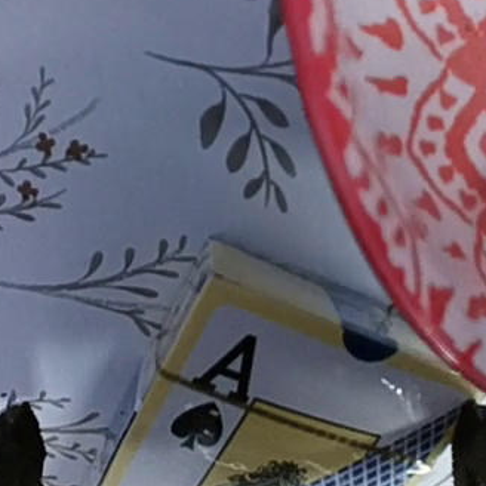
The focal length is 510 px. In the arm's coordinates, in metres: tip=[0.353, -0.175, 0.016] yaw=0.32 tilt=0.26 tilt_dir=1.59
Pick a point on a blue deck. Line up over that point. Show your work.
Blue deck: pixel (265, 458)
Where the gripper would land: (247, 440)
Error right in the picture ~ 0.004 m
Error up in the picture ~ -0.001 m
Picture right, in the arm's axes = (cos(yaw), sin(yaw)) = (cos(0.32), sin(0.32)) = (0.949, 0.315)
Picture up, in the arm's axes = (-sin(yaw), cos(yaw)) = (-0.315, 0.949)
Move = error right * picture right + error up * picture up = 0.004 * (0.949, 0.315) + (-0.001) * (-0.315, 0.949) = (0.004, 0.000) m
Target = tip + move = (0.353, -0.175) + (0.004, 0.000) = (0.357, -0.175) m
Distance to move = sqrt(0.004**2 + 0.000**2) = 0.004 m
Already lined up (within 0.02 m)? 0.004 < 0.02, so yes
